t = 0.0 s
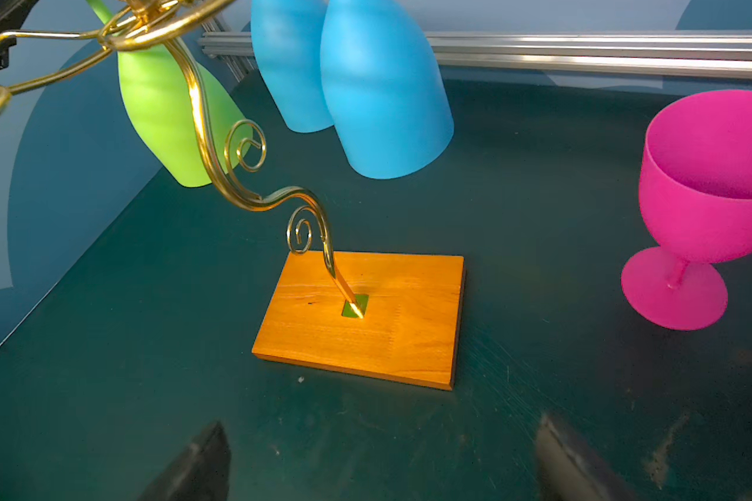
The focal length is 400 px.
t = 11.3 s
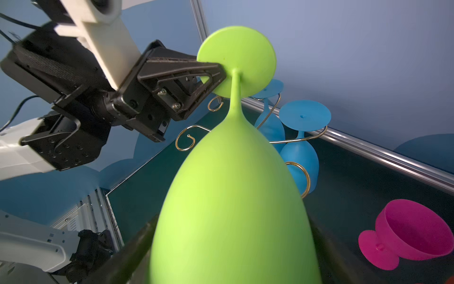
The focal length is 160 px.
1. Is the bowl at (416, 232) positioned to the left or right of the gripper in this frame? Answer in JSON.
{"result": "right"}
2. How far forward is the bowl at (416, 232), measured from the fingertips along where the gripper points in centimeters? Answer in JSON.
{"result_cm": 12.8}
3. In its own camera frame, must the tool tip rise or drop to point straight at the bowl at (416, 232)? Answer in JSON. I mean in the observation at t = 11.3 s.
{"result": "down"}
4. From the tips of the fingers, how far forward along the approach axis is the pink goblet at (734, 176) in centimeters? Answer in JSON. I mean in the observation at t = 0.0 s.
{"result_cm": 18.8}
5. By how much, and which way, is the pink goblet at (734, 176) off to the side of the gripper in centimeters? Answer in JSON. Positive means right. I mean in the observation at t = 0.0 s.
{"right_cm": 24.9}
